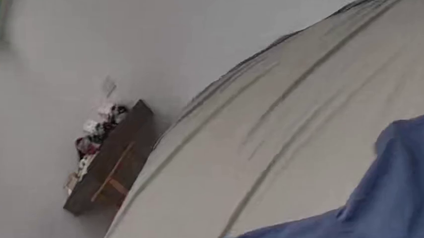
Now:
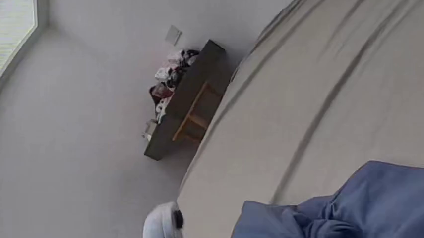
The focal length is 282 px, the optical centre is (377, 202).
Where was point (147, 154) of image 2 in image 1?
[66, 208]
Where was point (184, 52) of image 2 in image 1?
[115, 107]
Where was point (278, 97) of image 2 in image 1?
[185, 194]
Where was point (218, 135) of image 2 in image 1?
[131, 215]
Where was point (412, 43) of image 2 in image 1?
[307, 171]
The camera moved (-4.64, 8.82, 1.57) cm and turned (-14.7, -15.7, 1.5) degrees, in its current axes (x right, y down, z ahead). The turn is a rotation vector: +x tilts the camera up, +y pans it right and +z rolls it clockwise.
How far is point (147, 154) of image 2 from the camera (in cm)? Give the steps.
In image 1: (66, 208)
Lens distortion: too large to triangulate
Depth ≈ 176.0 cm
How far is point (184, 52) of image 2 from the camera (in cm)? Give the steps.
In image 1: (115, 107)
Lens distortion: too large to triangulate
Depth ≈ 144.6 cm
